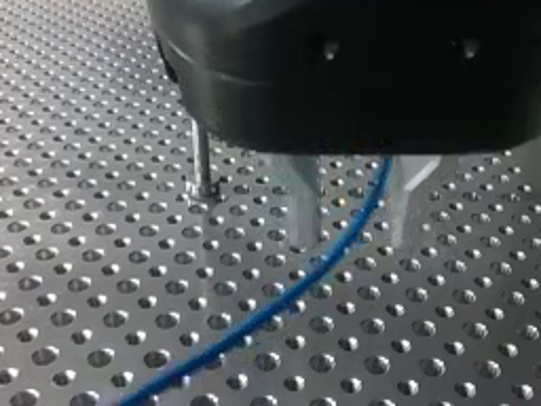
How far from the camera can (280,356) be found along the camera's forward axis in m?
0.23

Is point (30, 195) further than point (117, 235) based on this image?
Yes

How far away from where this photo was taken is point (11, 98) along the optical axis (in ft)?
1.41

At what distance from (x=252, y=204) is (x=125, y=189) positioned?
6.9 cm

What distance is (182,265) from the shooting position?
0.28 meters

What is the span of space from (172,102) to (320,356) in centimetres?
24.3

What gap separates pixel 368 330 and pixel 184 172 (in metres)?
0.15

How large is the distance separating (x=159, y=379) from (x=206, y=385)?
17mm

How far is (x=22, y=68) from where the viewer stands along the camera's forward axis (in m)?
0.48

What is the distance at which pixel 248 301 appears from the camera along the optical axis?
26.2 cm

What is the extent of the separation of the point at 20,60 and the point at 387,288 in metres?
0.35

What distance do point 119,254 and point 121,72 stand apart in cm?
22.1

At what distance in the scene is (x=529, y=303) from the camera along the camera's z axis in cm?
26.0

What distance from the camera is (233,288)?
270 millimetres

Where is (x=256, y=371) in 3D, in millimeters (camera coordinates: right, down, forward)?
(-5, 60, 229)

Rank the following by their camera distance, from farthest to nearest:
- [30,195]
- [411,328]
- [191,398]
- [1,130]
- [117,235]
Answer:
[1,130]
[30,195]
[117,235]
[411,328]
[191,398]

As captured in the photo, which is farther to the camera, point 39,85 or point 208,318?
point 39,85

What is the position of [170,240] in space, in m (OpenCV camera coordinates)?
(-0.046, 0.017, 0.297)

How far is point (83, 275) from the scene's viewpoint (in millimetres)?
275

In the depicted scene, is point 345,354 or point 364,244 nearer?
point 345,354

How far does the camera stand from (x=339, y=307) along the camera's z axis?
0.853 feet

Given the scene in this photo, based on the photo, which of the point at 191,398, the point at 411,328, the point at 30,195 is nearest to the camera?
the point at 191,398

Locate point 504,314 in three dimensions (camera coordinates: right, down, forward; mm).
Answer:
(94, 45, 255)
